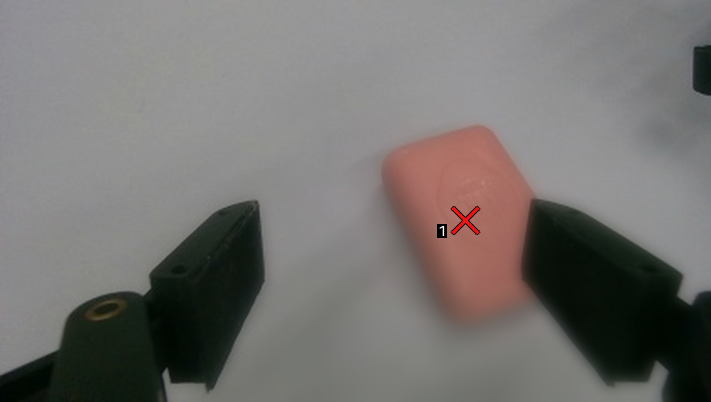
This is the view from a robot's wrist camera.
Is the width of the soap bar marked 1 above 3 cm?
Yes
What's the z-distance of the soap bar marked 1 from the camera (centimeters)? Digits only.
14.2
